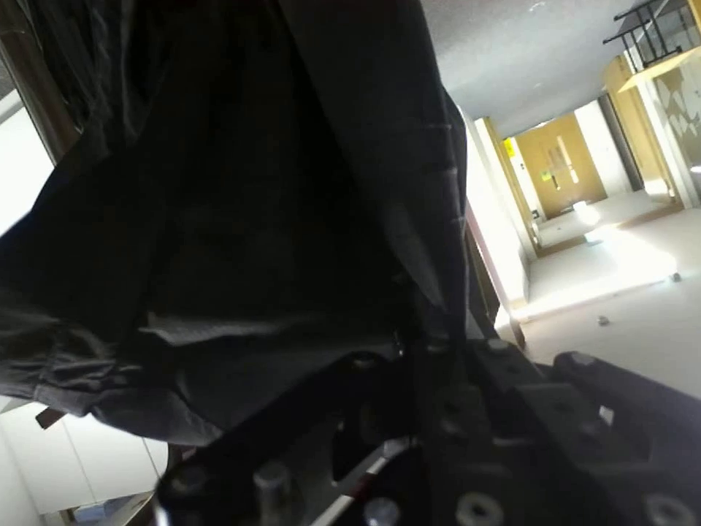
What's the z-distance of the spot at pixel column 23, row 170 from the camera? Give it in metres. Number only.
2.487

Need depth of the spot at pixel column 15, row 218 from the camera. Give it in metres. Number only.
2.560

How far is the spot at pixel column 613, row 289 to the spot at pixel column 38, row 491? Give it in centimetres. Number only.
531.1

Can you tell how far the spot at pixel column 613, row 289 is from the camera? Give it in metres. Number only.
5.233

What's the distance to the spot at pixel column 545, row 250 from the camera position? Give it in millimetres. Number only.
7813

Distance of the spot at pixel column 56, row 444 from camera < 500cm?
yes

